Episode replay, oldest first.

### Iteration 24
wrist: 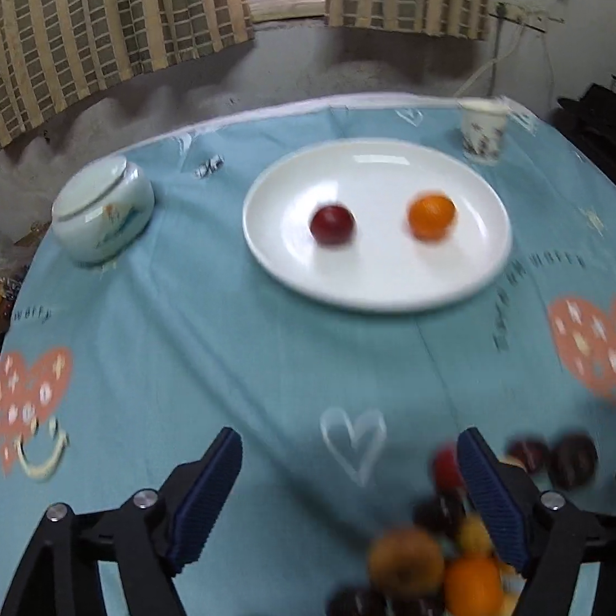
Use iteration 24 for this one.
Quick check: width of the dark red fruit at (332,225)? Approx. 3.9 centimetres.

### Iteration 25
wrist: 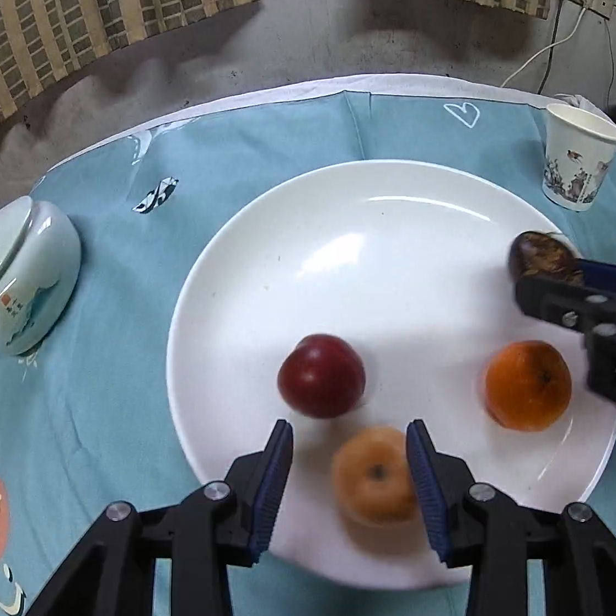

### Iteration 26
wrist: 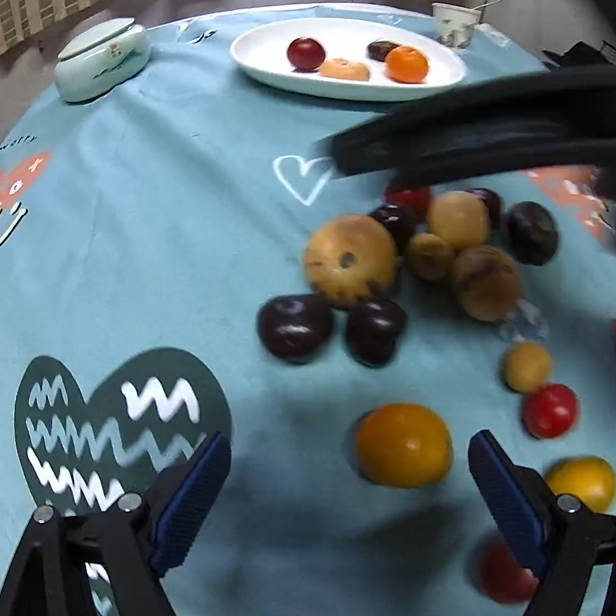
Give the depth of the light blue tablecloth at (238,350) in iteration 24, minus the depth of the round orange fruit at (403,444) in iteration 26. 12.5 centimetres.
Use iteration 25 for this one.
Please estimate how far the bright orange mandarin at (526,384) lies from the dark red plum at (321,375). Approx. 9.2 centimetres.
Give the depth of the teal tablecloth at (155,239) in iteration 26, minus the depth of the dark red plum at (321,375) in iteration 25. 3.1 centimetres.
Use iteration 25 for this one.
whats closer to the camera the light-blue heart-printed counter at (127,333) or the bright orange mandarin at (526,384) The bright orange mandarin.
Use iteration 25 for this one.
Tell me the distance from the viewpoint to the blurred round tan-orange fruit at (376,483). Approx. 12.2 centimetres.
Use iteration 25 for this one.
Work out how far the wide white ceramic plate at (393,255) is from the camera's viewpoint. Approx. 20.8 centimetres.
